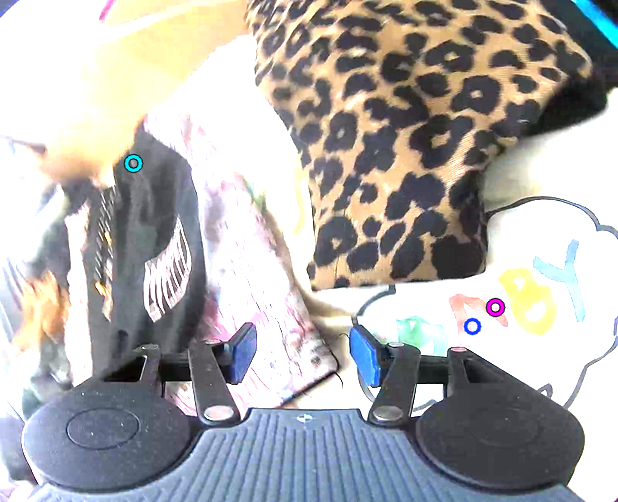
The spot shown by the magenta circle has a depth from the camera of 0.12 metres.
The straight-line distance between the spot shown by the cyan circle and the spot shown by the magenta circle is 0.44 metres.
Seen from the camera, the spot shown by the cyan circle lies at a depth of 0.34 metres.
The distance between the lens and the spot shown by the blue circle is 0.13 metres.
